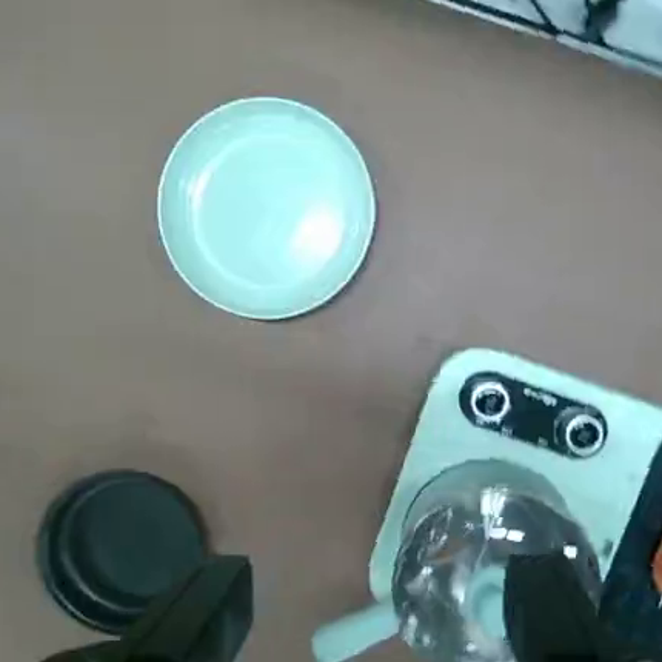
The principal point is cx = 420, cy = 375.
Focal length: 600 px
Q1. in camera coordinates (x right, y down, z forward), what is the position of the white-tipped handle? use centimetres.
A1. (-6.1, 21.4, 48.3)

